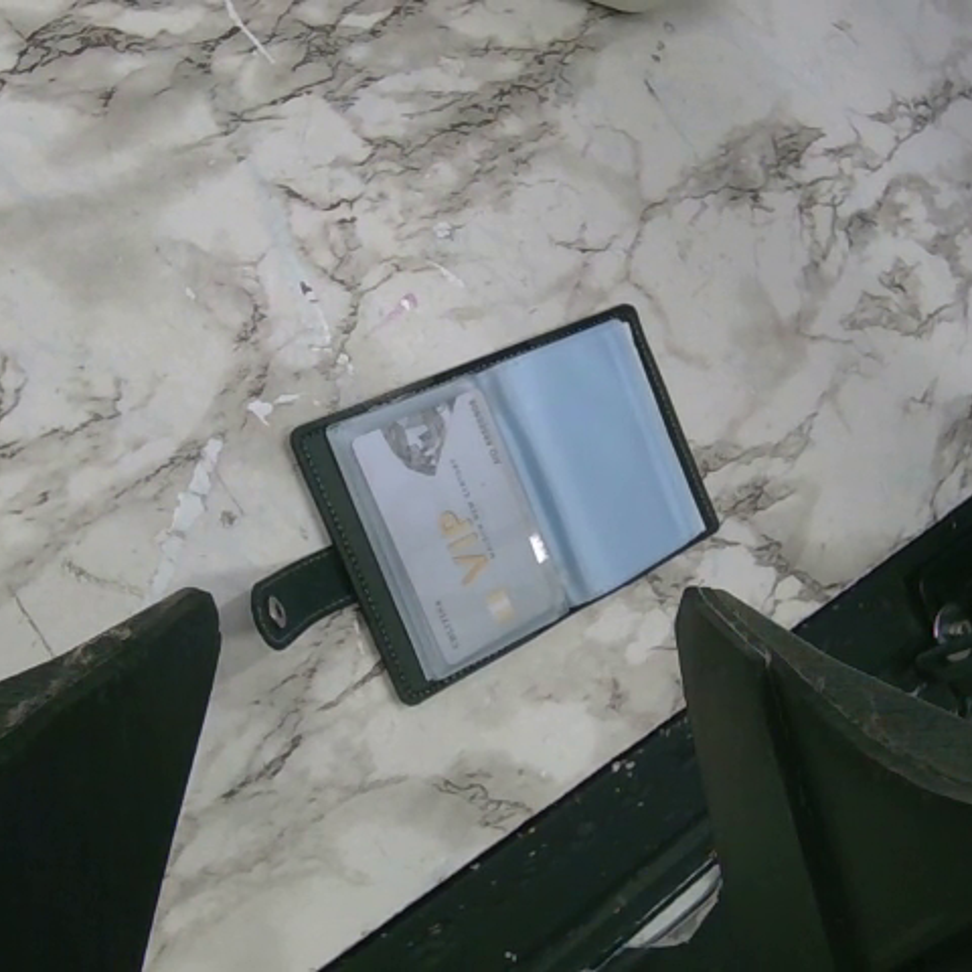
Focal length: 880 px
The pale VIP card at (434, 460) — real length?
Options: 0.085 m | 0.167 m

0.085 m

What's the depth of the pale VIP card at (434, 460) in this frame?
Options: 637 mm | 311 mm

311 mm

